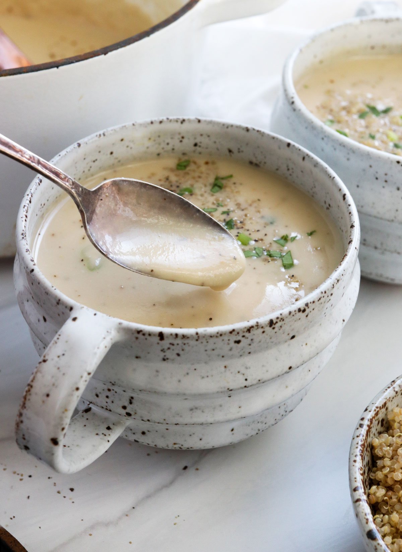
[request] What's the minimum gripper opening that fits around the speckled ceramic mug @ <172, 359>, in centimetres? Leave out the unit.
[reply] 11.6
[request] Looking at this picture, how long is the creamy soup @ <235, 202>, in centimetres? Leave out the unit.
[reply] 11.7
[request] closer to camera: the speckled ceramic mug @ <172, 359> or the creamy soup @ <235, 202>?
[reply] speckled ceramic mug
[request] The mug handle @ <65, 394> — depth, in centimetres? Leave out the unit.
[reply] 29.2
